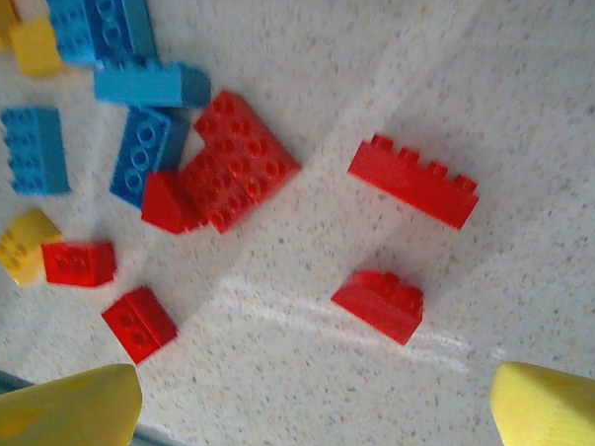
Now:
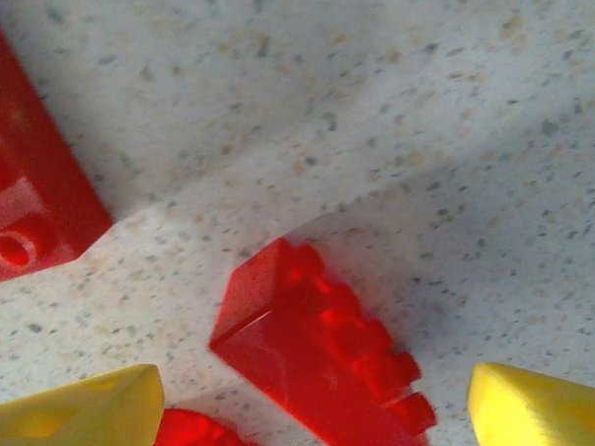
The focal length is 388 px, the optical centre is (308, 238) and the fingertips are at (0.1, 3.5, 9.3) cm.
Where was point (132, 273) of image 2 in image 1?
[315, 192]
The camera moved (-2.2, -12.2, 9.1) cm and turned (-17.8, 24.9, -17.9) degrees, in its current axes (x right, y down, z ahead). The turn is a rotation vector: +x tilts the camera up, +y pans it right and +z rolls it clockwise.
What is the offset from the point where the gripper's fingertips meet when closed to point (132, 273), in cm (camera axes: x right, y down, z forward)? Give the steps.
Match in image 1: (315, 192)
Lens distortion: small
Without the rotation = (315, 192) rotated by (17.8, -24.9, 17.9) degrees = (169, 26)
Shift in y = 26 - 273 = -247 px
Pixels from centre = 26 - 238 = -212 px
Depth = (focal length · move down - pixels from centre · move ahead) / shift = (388 · (-12.2) - (-212) · 9.1) / (-247) = (-4733.6 - (-1929.2)) / (-247) = -2804.4 / (-247) = 11.4 cm
Right of the camera = (x - centre x) · depth / focal length = (132 - 308) · 11.4 / 388 = -5.2 cm
Down from the camera = (y - centre y) · depth / focal length = (273 - 238) · 11.4 / 388 = 1.0 cm
Offset = (right, down, depth) - fingertips = (-5.2, 1.0, 11.4) - (0.1, 3.5, 9.3) = (-5.3, -2.5, 2.1) cm
If I closed now, would that point be between the fingertips? no
